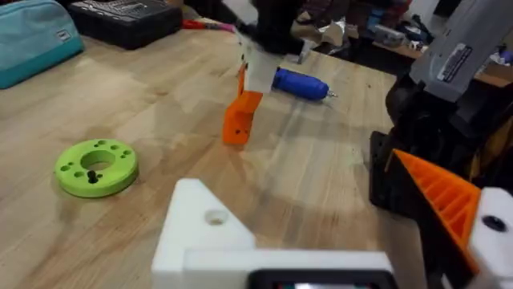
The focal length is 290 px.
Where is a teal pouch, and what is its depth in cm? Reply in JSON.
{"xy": [31, 36], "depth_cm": 49.6}
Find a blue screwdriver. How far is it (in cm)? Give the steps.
Location: (301, 83)
Endpoints: (300, 97), (306, 74)
Span in the image = √((306 − 300)² + (97 − 74)²) = 24 px
Actual span ≈ 4.8 cm
Distance from the camera = focal length × actual span / span in the image = 290 × 4.8 / 24 = 58.0 cm
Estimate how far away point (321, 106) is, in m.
0.623
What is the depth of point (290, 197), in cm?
39.4
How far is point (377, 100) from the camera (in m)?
0.702
